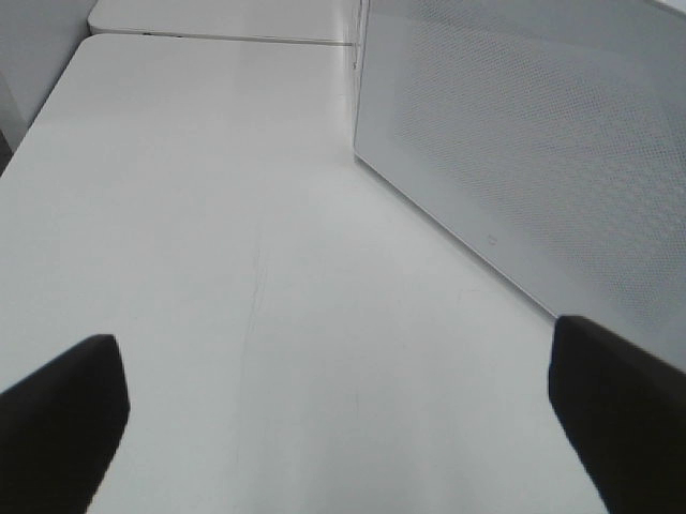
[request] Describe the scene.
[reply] A smooth, pale surface fills most of the view, with no loose objects on it. A light grey panel with a fine dotted pattern stands at the upper right, and two black gripper jaws reach in from the lower left and right.
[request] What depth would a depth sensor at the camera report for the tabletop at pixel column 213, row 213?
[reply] 0.497m
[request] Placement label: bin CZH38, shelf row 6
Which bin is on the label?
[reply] The label says bin CZH38.
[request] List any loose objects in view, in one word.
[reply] None
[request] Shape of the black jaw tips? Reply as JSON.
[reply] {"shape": "rounded"}
